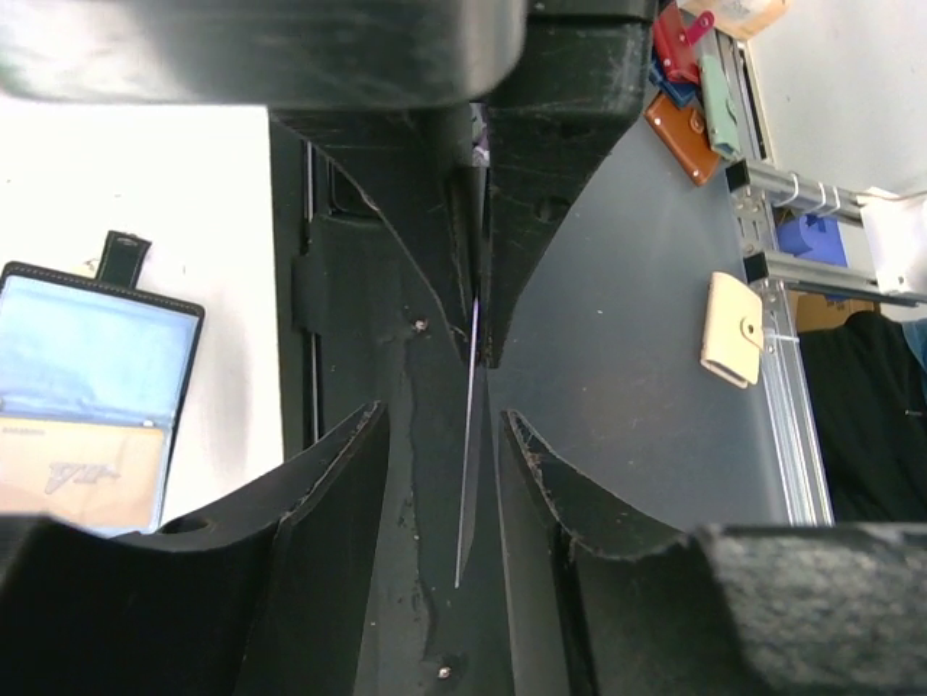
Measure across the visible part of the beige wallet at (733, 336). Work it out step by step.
Physical size ≈ 11.2 cm
Edge pixels: (728, 382), (740, 282)
Size in the image = √((740 − 728)² + (382 − 282)²) = 101 px
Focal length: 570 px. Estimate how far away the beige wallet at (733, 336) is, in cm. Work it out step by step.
Distance = focal length × physical size ÷ size in the image = 570 × 11.2 ÷ 101 = 63.2 cm
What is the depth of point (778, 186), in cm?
69.9
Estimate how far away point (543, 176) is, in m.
0.106
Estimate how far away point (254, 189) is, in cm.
39.0
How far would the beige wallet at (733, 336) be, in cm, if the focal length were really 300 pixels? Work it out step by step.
Distance = focal length × physical size ÷ size in the image = 300 × 11.2 ÷ 101 = 33.3 cm
